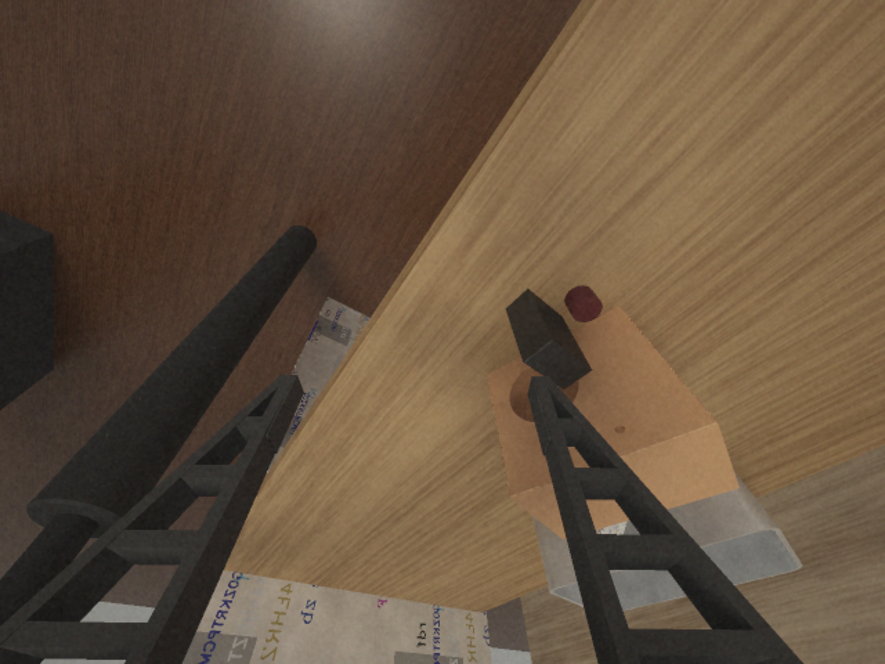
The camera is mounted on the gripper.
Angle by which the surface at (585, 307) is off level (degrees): 1 degree
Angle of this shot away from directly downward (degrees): 37 degrees
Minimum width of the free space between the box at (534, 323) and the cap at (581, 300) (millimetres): 7 millimetres
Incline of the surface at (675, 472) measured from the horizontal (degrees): 0 degrees
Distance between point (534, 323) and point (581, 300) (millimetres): 40 millimetres
